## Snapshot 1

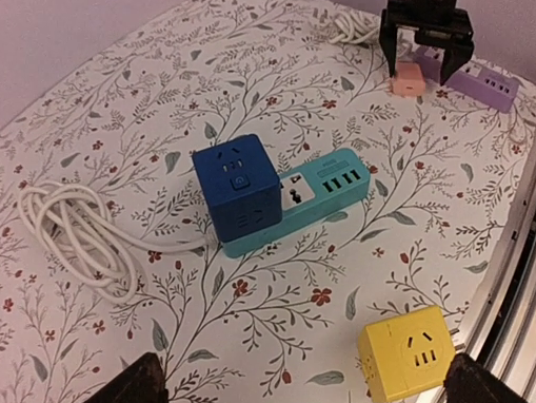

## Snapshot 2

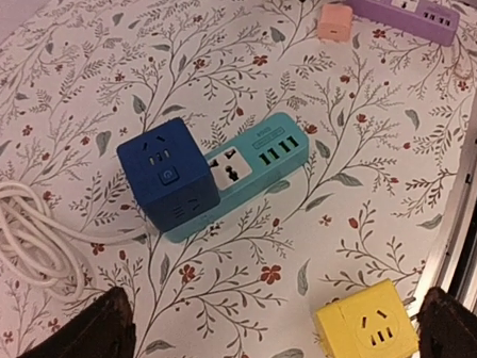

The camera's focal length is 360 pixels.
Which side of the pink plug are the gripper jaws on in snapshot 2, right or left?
left
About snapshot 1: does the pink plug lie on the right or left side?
right
